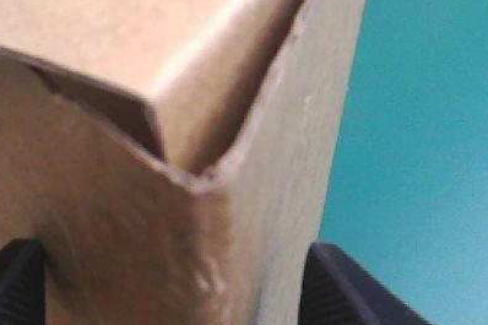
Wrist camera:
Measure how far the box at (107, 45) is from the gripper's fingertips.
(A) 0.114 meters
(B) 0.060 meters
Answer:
(B) 0.060 meters
